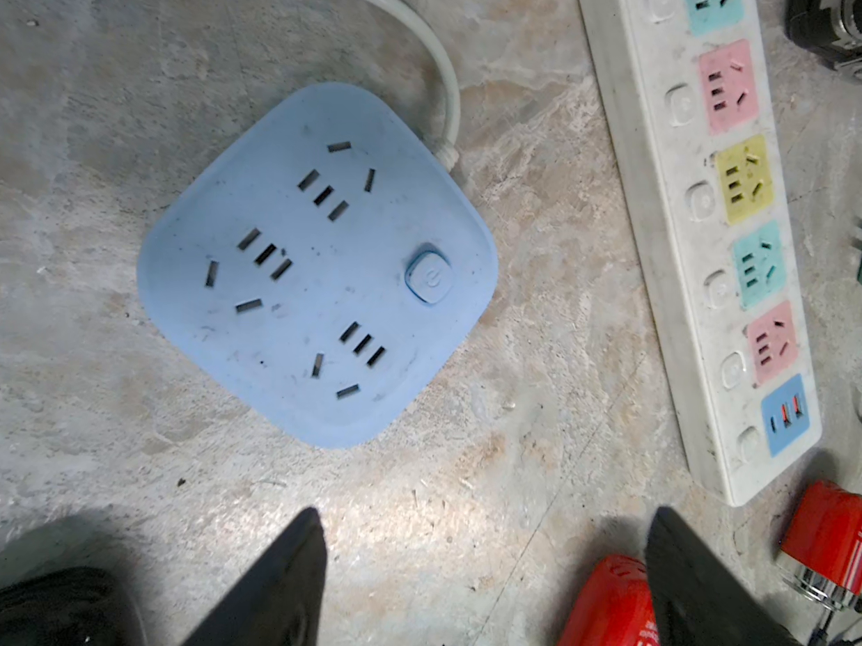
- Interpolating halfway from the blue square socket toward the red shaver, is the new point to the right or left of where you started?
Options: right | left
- right
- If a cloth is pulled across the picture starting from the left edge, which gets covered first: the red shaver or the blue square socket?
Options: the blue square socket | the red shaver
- the blue square socket
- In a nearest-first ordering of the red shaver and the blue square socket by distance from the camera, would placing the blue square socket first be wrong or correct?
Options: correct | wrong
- correct
